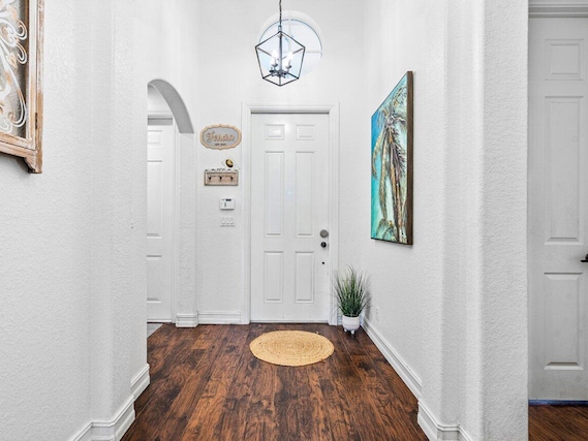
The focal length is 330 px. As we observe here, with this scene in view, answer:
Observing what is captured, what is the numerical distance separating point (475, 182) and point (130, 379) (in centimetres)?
207

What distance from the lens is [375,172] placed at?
9.37 ft

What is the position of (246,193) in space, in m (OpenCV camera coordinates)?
(-0.49, -0.28, 3.39)

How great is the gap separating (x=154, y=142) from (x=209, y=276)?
61.5 inches

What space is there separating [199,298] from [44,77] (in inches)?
98.3

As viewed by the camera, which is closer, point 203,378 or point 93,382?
point 93,382

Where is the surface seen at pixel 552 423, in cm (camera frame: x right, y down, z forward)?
(139, 109, 175)

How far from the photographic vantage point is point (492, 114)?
1.40 metres

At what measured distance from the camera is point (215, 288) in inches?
134

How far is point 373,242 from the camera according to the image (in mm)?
2975

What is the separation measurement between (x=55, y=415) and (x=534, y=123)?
9.39 ft

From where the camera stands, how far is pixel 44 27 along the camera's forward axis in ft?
4.34

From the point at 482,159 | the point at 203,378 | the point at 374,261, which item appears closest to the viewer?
the point at 482,159

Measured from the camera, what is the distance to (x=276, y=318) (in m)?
3.49

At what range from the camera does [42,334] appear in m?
1.30

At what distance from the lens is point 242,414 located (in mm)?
1848

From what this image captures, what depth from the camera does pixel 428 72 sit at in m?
1.81

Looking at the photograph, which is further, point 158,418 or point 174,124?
point 174,124

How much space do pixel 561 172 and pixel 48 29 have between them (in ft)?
8.91

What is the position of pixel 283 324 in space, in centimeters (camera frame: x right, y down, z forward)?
(-11, 110, 343)

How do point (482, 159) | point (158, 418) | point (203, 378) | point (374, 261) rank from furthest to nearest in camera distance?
point (374, 261), point (203, 378), point (158, 418), point (482, 159)

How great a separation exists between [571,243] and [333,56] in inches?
105
